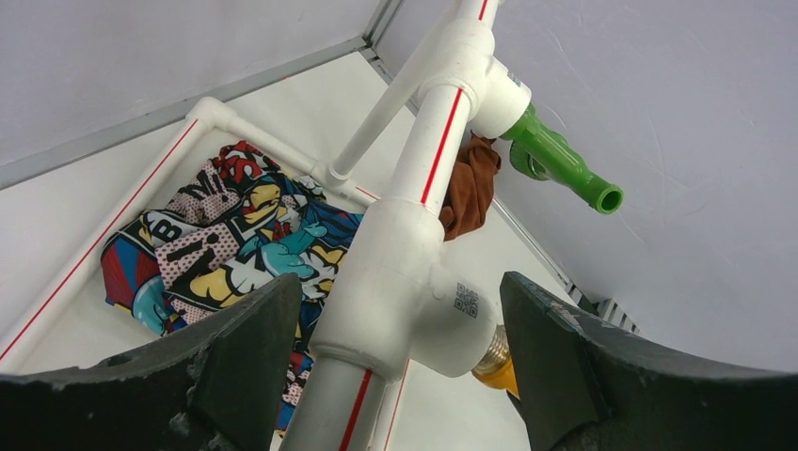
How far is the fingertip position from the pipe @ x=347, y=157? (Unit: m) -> Close to 0.40 m.
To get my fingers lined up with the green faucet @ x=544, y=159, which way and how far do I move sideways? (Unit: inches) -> My estimate is 4 in right.
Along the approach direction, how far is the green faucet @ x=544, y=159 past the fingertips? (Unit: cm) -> Around 12 cm forward.
